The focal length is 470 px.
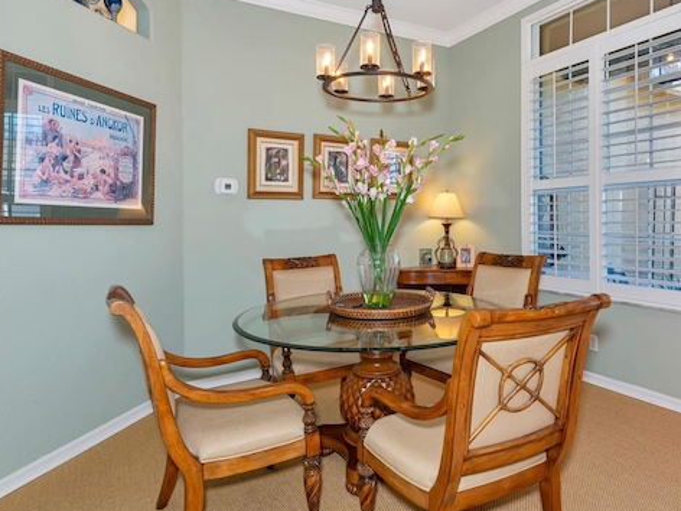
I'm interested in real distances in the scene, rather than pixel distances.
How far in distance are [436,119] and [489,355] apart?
3.57 meters

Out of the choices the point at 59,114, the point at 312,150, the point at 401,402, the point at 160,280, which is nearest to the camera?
the point at 401,402

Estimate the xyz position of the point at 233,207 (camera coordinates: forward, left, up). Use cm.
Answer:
(363, 80, 37)

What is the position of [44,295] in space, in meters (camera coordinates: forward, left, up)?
(2.50, 1.47, -0.19)

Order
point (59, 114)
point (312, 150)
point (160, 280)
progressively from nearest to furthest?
point (59, 114), point (160, 280), point (312, 150)

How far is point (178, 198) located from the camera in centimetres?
341

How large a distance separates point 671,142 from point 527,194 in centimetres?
114

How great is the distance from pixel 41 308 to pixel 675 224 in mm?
3576

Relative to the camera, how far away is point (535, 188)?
12.1 ft

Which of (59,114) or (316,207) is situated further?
(316,207)

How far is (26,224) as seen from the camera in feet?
7.82

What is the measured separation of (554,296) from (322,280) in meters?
1.87

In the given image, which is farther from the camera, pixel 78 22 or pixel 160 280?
pixel 160 280

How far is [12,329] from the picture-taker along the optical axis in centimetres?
237

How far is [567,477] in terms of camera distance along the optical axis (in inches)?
87.1

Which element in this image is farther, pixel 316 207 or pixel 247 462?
pixel 316 207

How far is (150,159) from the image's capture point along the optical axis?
312 centimetres

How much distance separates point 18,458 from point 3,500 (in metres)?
0.18

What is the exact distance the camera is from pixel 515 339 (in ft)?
4.27

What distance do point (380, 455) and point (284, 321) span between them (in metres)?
0.86

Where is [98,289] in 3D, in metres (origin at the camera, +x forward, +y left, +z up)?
(2.81, 1.35, -0.18)

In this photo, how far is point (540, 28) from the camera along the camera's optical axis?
3613mm

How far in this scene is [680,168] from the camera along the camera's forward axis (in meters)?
2.68
